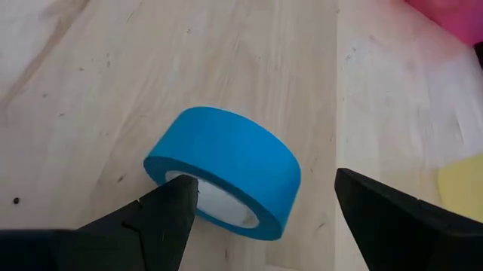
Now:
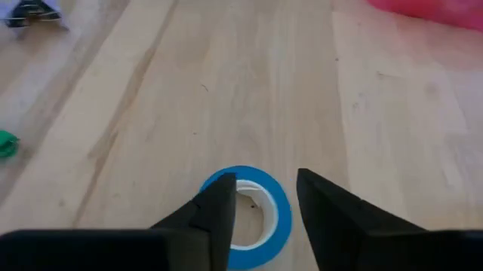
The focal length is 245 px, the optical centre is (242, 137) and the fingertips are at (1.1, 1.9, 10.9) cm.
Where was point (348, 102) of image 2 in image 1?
[342, 52]
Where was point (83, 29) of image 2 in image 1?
out of view
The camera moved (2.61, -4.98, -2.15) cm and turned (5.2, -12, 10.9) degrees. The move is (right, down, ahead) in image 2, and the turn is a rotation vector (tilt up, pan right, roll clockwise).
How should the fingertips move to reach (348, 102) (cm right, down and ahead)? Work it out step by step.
Same point in image 1: (342, 52)
Lens distortion: small
With the camera's turn undone = (342, 52) rotated by (-5.2, 12, -10.9) degrees = (385, 45)
Parallax in y = 45 - 102 = -57 px
Pixels from centre = 45 - 137 = -92 px
Depth = (focal length · move down - pixels from centre · move ahead) / parallax = (245 · (-4.98) - (-92) · (-2.15)) / (-57) = (-1220.1 - 197.8) / (-57) = -1417.9 / (-57) = 24.9 cm
Right of the camera = (x - centre x) · depth / focal length = (348 - 242) · 24.9 / 245 = 10.8 cm
Down from the camera = (y - centre y) · depth / focal length = (102 - 137) · 24.9 / 245 = -3.6 cm
Offset = (right, down, depth) - fingertips = (10.8, -3.6, 24.9) - (1.1, 1.9, 10.9) = (9.7, -5.5, 14.0) cm
Between the fingers? no
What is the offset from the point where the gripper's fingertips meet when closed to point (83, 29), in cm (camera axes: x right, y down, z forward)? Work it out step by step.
Same point in image 1: out of view, so can't triangulate
Depth by eye ≈ 23.9 cm
Right of the camera ≈ -15.7 cm
Down from the camera ≈ -10.7 cm
Offset = (right, down, depth) - fingertips = (-15.7, -10.7, 23.9) - (1.1, 1.9, 10.9) = (-16.8, -12.6, 13.0) cm
Between the fingers? no
